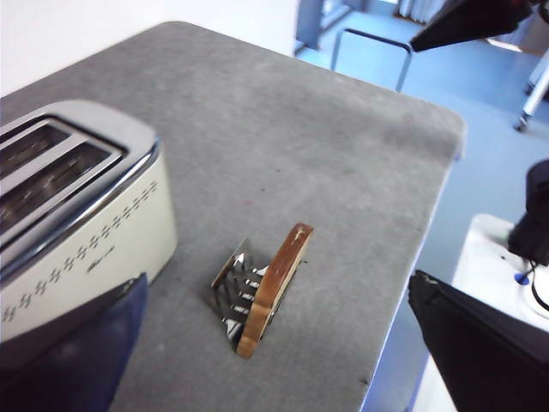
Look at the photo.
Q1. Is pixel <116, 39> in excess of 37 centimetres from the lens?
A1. yes

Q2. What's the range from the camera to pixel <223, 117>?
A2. 74.2 centimetres

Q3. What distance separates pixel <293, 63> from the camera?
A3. 91.4 centimetres

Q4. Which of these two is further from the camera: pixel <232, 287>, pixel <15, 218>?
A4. pixel <232, 287>

